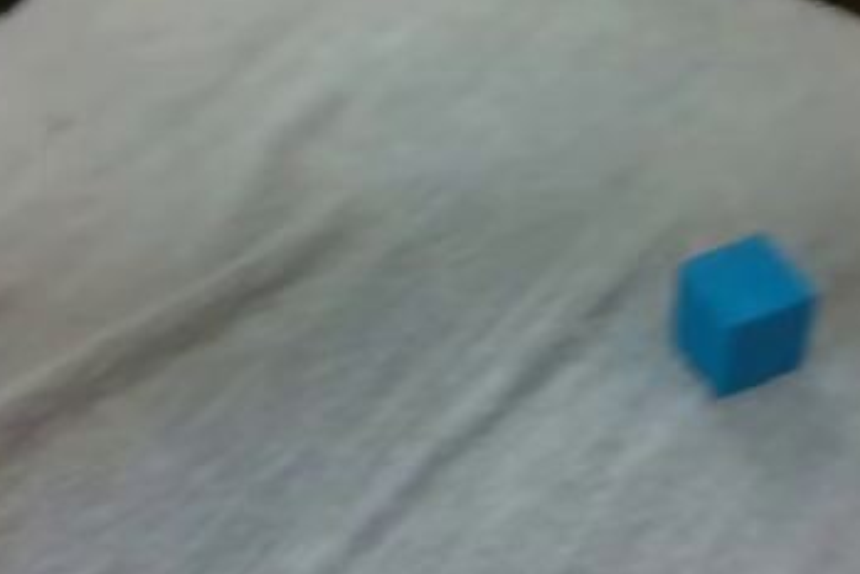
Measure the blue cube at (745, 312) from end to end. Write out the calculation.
True size ≈ 5.5 cm
Endpoints: (722, 247), (768, 377)
Size in pixels = √((768 - 722)² + (377 - 247)²) = 138 px
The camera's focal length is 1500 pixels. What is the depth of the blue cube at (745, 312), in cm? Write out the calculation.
Distance = focal length · true size / size in pixels = 1500 · 5.5 / 138 = 59.8 cm
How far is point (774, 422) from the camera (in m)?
0.59
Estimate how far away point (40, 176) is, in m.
0.66
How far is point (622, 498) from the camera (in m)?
0.56
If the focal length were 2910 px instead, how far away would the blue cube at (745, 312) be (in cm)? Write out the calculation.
Distance = focal length · true size / size in pixels = 2910 · 5.5 / 138 = 116.0 cm
